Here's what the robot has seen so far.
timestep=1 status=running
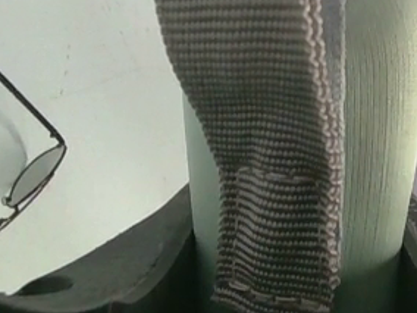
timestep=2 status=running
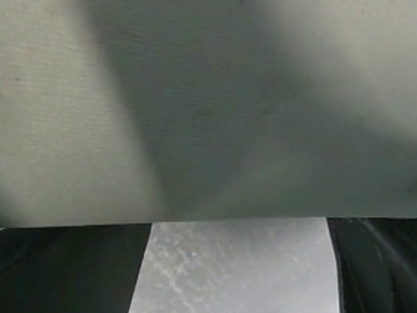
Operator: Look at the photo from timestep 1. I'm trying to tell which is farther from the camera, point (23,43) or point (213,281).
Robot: Point (23,43) is the more distant one.
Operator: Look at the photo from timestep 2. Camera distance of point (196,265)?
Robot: Roughly 194 millimeters.
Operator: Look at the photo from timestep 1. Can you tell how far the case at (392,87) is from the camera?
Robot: Somewhere near 82 millimeters.
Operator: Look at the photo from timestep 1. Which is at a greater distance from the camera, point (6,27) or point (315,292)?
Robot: Point (6,27).
